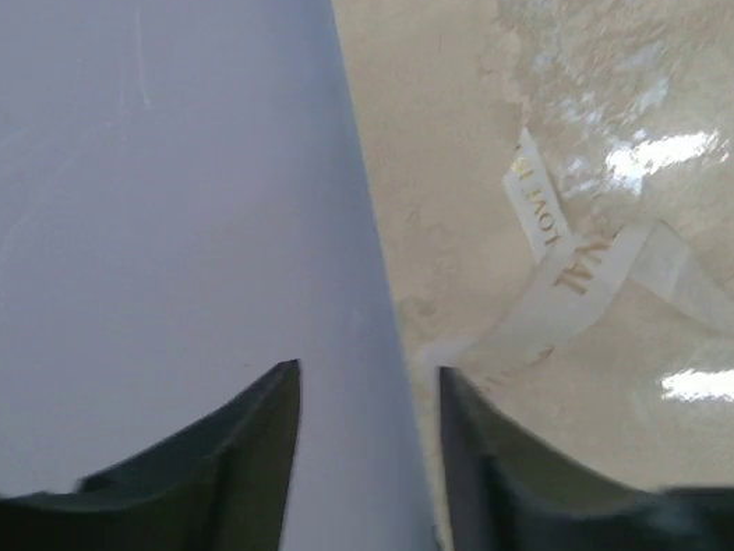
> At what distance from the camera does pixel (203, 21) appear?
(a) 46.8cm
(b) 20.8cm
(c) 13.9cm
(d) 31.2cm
d
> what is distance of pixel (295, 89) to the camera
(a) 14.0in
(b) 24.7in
a
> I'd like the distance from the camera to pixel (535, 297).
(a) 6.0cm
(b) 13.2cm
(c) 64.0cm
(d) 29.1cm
d
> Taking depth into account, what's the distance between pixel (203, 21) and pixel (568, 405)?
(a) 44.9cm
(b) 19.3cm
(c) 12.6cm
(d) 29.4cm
d
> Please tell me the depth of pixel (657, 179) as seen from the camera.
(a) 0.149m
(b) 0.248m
b
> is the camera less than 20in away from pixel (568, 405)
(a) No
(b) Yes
b
